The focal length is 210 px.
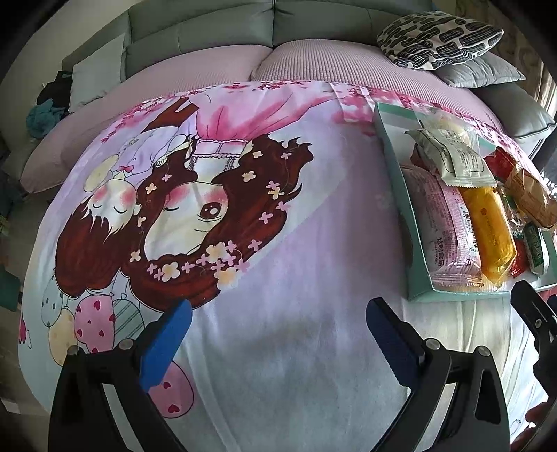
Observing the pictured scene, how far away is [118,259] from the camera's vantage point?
157 millimetres

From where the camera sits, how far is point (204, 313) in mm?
135

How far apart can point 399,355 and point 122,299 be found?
0.636ft

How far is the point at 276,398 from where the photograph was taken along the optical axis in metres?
0.106

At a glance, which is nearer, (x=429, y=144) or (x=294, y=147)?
(x=429, y=144)

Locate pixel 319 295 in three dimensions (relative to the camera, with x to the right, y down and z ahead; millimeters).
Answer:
(28, 37, 138)

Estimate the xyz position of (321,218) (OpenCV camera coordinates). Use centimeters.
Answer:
(3.5, -1.6, 16.5)

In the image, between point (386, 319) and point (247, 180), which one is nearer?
point (386, 319)

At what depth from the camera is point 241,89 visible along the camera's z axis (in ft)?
0.949

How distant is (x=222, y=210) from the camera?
175mm

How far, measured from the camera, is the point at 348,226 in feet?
0.525

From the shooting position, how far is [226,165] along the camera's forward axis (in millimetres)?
200

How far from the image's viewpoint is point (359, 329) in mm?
124

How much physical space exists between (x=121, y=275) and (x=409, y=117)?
0.369 m

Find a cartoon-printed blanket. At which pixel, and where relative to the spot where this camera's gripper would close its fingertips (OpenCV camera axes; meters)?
(313, 243), offset (0.027, -0.031, 0.025)

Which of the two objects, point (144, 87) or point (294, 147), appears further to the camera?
point (144, 87)

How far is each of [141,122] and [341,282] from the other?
1.233 feet

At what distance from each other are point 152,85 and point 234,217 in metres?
0.581
